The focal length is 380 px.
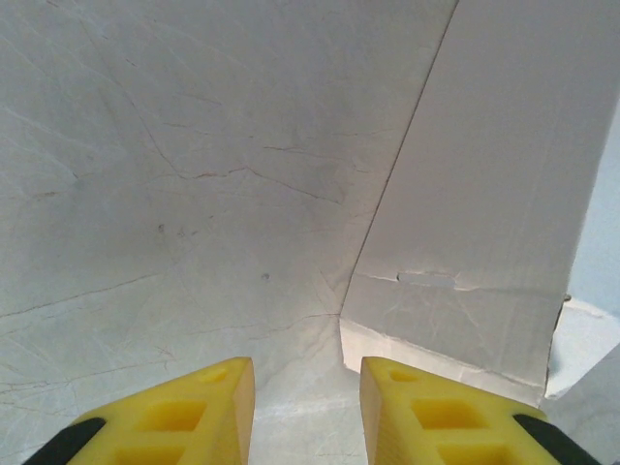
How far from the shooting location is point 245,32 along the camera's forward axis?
211mm

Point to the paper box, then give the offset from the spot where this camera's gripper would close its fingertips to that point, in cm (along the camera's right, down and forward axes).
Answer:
(484, 223), offset (7.2, -3.9, 6.0)

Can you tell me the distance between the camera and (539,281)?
123 mm

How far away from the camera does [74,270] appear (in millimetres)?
175

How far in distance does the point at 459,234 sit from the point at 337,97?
0.12 m

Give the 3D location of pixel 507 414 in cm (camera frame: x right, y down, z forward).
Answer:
(3.5, 3.1, 6.5)

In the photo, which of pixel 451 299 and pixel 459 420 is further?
pixel 451 299

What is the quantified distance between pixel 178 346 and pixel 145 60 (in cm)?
14.5

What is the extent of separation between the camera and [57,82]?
175mm

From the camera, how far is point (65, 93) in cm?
17.6

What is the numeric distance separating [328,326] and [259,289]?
0.162 ft

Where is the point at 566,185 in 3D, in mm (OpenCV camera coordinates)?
(89, -16, 128)

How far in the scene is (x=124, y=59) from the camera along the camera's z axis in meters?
0.19

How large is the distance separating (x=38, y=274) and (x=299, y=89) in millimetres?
165

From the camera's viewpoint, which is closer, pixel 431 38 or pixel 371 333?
pixel 371 333

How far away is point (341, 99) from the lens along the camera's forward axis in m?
0.23

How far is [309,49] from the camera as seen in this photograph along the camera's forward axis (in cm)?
22.6

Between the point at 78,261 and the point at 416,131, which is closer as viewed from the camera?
the point at 78,261
